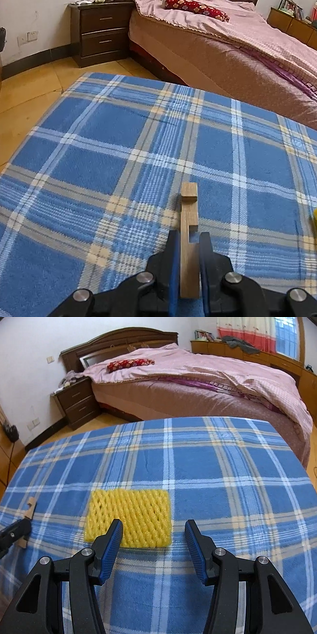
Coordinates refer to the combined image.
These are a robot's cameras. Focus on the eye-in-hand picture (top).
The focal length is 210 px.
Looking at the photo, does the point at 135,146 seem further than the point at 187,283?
Yes

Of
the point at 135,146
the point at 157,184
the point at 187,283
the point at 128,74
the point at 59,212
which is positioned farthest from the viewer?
the point at 128,74

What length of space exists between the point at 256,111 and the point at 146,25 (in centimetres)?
132.1

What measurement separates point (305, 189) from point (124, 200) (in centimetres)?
16.7

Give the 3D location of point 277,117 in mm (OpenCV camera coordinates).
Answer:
(155, -59, 242)

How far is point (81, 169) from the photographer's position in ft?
0.504

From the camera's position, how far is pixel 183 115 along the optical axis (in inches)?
8.34

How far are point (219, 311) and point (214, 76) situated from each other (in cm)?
102.4

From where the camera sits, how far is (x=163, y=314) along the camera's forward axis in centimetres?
6.0

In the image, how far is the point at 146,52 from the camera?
1.360 m

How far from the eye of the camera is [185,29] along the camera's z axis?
3.248 ft

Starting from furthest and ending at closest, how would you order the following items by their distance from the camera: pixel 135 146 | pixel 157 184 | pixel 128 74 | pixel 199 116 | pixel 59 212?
pixel 128 74, pixel 199 116, pixel 135 146, pixel 157 184, pixel 59 212

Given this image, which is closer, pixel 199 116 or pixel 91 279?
pixel 91 279

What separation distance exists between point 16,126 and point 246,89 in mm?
1215

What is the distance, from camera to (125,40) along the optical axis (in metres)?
1.461

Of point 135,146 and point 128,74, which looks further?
point 128,74

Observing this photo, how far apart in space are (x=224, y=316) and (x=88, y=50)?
1.680 metres

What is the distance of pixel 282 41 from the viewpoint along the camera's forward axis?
115.4 centimetres

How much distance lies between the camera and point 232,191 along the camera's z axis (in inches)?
6.05

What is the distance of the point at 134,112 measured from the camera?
20.7 cm

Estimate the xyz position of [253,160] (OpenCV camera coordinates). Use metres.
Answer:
(0.087, 0.001, 0.180)

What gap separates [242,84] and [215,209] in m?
0.838

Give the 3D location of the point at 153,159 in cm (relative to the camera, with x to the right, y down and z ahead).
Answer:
(-0.4, 0.1, 16.8)
